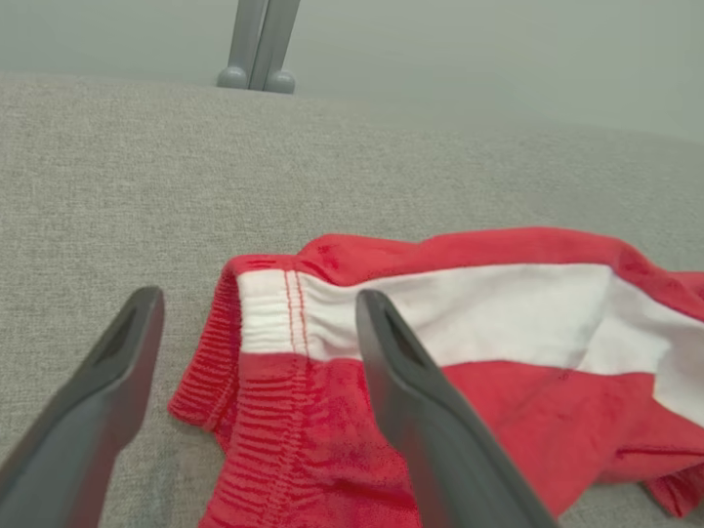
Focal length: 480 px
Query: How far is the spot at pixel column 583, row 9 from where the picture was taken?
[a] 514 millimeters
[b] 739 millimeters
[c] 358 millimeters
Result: b
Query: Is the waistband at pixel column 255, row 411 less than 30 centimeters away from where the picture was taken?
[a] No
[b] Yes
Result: b
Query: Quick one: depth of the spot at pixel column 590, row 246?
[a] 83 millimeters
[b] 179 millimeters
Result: b
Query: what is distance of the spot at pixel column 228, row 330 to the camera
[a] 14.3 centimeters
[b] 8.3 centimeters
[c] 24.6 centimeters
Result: a
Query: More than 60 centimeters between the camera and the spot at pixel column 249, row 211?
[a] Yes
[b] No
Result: b
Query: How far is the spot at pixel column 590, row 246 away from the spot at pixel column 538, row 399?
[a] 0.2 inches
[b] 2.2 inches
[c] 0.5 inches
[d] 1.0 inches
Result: b
